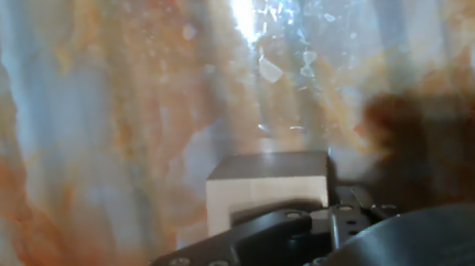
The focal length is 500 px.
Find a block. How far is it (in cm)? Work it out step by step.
Position in the image: (255, 181)
Endpoints: (206, 197), (327, 188)
Size in pixels = sqrt((327 - 206)^2 + (197 - 188)^2) = 121 px
True size: about 4.6 cm
Depth = focal length * true size / size in pixels = 500 * 4.6 / 121 = 19.0 cm
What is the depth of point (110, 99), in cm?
25.1
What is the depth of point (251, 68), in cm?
24.2
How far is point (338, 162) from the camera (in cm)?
24.1
